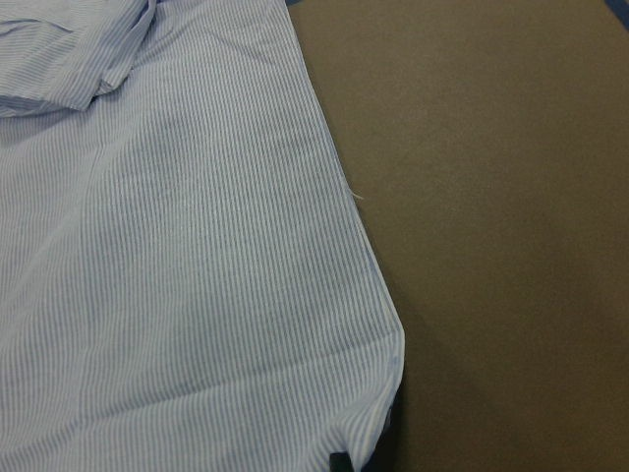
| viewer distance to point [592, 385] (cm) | 18.0 |
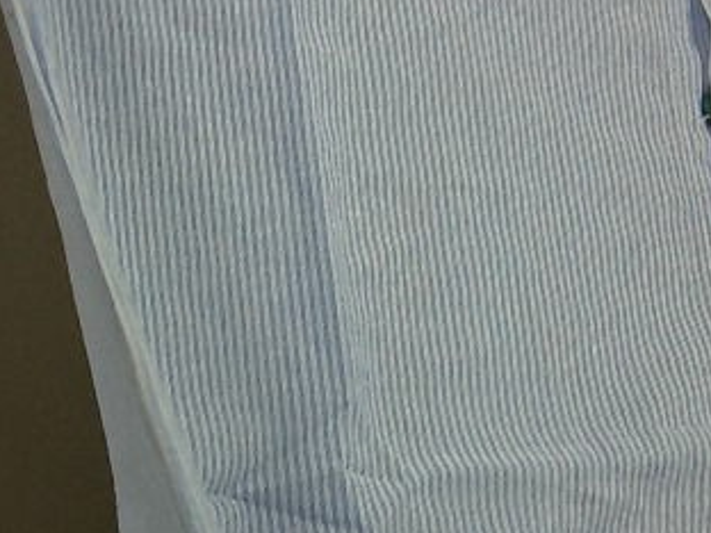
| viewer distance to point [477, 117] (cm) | 29.3 |
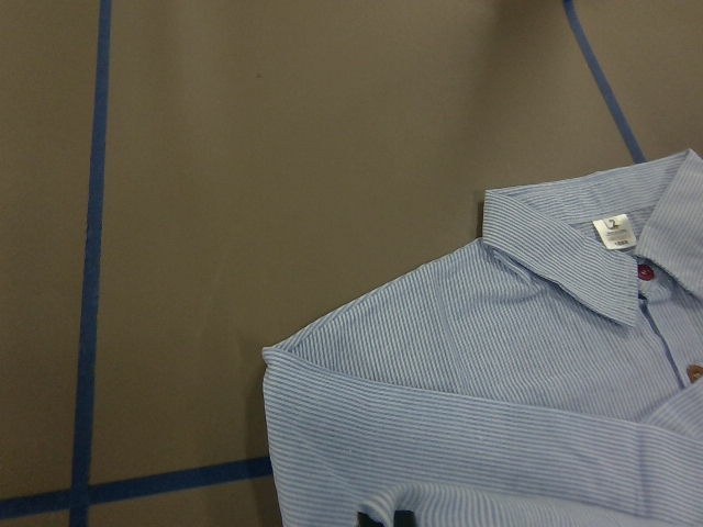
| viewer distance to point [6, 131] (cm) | 36.7 |
